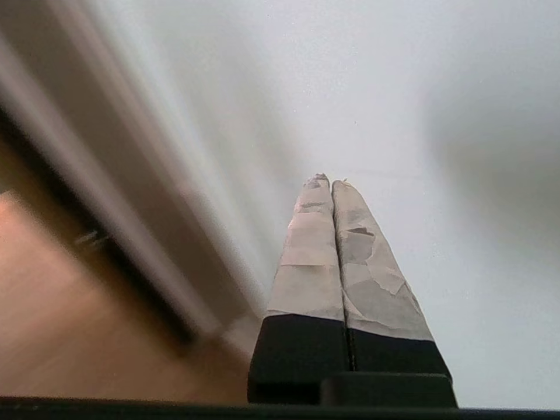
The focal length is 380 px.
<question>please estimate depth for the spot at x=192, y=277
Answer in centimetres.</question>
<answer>92.3 cm</answer>
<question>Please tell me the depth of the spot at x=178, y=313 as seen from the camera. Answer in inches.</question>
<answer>43.6 in</answer>
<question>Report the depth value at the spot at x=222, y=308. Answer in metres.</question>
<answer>1.014 m</answer>
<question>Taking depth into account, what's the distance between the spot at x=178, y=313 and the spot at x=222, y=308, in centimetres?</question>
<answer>17.4 cm</answer>
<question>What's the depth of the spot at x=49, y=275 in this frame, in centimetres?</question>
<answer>164.7 cm</answer>
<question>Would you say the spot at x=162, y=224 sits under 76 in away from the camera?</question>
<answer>yes</answer>
